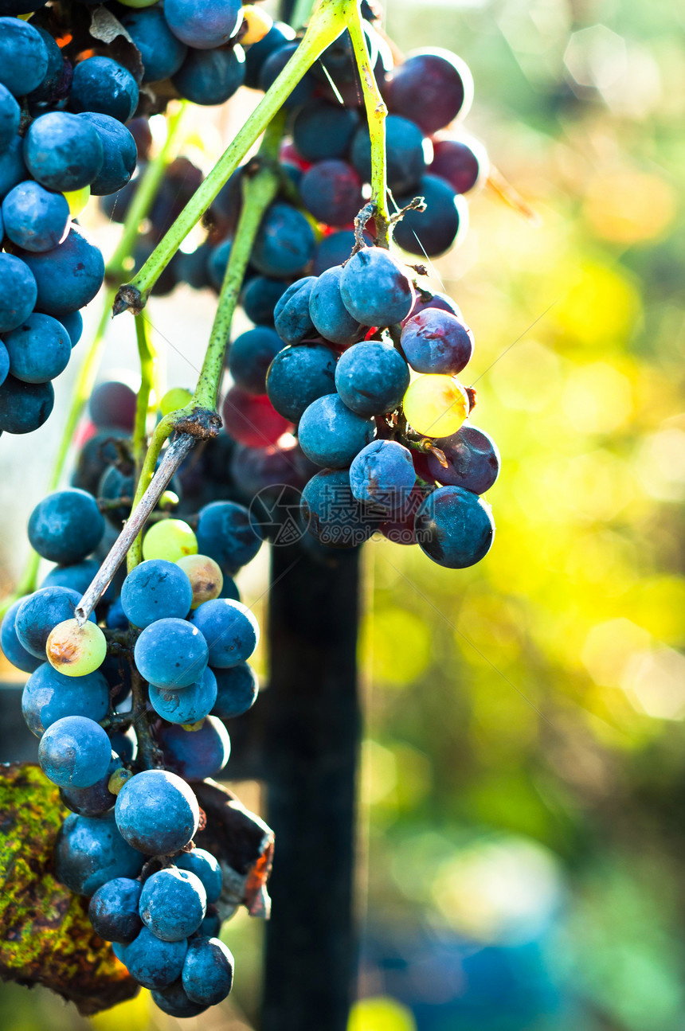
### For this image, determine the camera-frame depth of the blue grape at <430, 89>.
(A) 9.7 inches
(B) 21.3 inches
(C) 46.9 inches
(A) 9.7 inches

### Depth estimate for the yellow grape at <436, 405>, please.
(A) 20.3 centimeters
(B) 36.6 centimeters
(A) 20.3 centimeters

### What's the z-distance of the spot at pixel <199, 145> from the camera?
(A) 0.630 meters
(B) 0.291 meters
(B) 0.291 meters

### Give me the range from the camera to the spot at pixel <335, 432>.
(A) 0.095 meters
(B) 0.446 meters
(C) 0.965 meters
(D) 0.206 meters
(D) 0.206 meters

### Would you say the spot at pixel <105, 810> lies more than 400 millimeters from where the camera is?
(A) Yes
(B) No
(B) No

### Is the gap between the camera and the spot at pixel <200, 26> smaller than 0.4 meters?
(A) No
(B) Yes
(B) Yes

